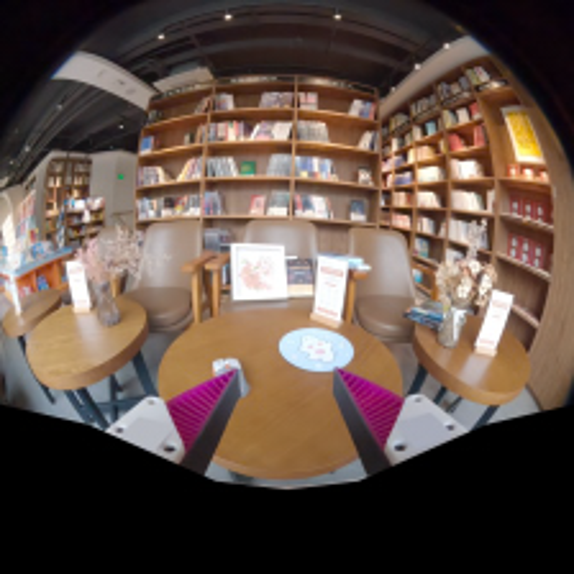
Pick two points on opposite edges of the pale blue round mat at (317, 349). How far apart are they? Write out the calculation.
Real size ≈ 19.2 cm
Opposite edges: (280, 349), (352, 349)
Apparent size = 352 - 280 = 72 px
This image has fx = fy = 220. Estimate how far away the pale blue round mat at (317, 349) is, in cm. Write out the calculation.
Depth = focal length × real size / apparent size = 220 × 19.2 / 72 = 58.7 cm
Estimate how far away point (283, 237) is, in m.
1.305
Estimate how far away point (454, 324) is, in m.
0.537
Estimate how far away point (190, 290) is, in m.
1.215
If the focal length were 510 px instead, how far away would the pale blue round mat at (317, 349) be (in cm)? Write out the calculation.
Depth = focal length × real size / apparent size = 510 × 19.2 / 72 = 136.0 cm
